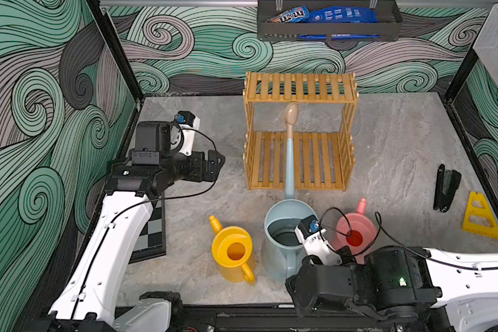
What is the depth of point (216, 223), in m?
0.82
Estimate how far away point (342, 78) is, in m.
0.89
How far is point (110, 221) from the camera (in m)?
0.47
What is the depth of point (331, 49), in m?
1.14
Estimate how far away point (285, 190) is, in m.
0.85
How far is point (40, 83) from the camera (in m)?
0.78
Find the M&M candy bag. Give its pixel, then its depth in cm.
(299, 14), 93.4 cm
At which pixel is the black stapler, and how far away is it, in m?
(447, 181), 0.976 m
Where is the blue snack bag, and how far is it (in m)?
(327, 13), 0.941 m
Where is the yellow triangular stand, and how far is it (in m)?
(478, 218), 0.922 m
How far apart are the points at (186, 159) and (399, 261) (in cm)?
44.9
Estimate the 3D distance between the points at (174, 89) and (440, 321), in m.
1.08
